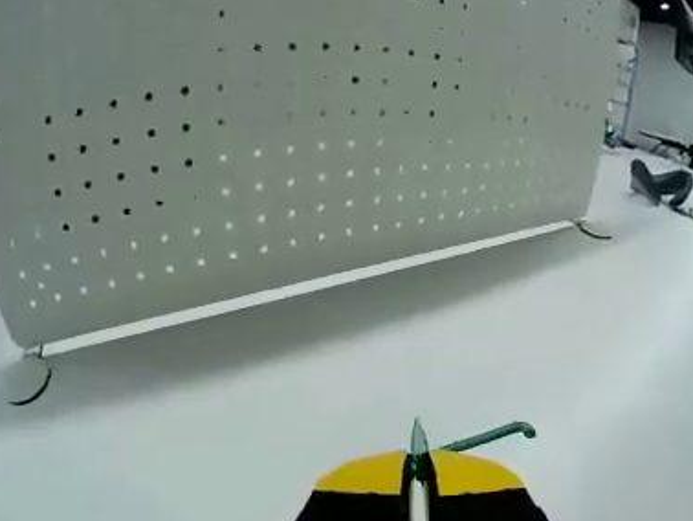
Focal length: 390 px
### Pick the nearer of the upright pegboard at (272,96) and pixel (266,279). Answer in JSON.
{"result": "upright pegboard at (272,96)"}

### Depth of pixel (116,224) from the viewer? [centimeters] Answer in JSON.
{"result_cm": 24.7}

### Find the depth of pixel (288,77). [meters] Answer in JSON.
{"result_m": 0.257}

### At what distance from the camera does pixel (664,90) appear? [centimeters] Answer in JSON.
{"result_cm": 332.3}

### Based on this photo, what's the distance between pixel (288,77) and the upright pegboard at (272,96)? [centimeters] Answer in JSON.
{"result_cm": 1.8}

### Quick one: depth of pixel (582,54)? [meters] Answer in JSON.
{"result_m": 0.360}

